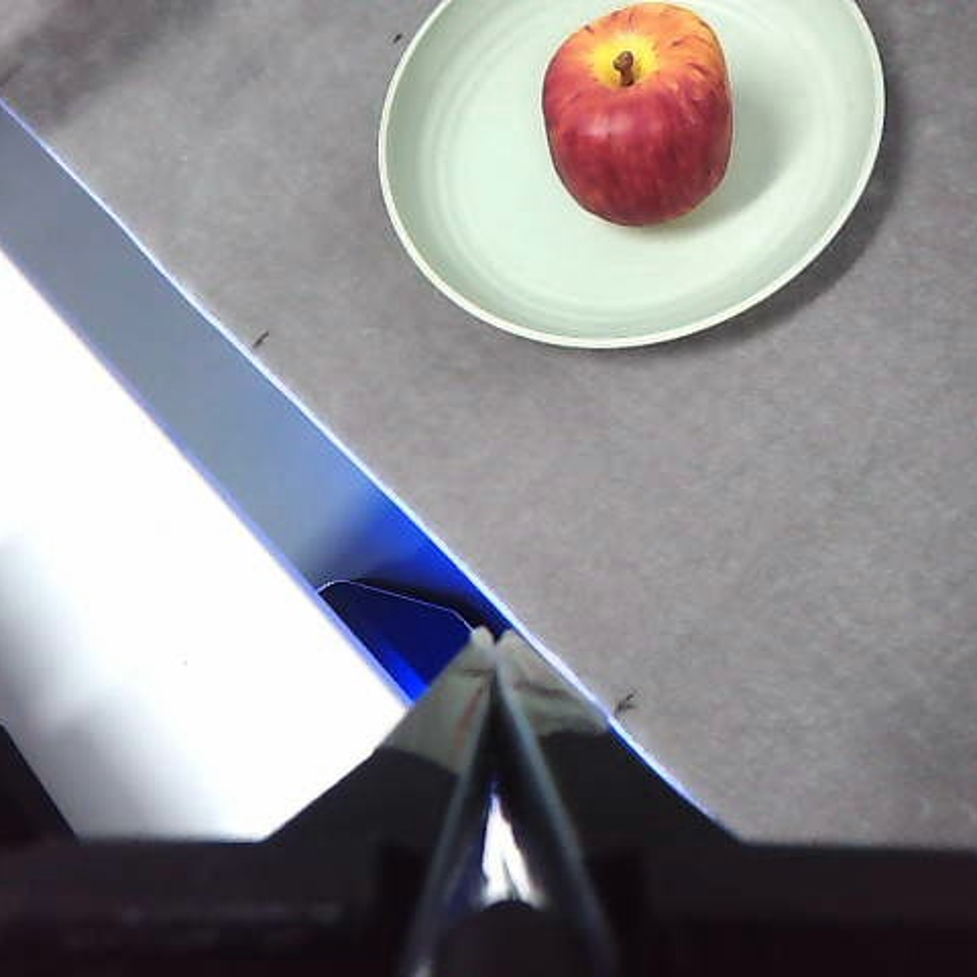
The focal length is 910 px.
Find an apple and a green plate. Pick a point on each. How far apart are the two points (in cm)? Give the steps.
Apple: at (636, 115), depth ≈ 31.3 cm
Green plate: at (503, 222), depth ≈ 39.3 cm
Offset in the image plane ≈ 4.6 cm
Depth offset = 39.3 - 31.3 = 8.0 cm
Straight-line distance = √(offset in the image plane² + depth offset²) = √(4.6² + 8.0²) = 9.2 cm
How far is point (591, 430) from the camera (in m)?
0.361
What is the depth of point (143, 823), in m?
0.366
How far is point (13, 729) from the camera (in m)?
0.383
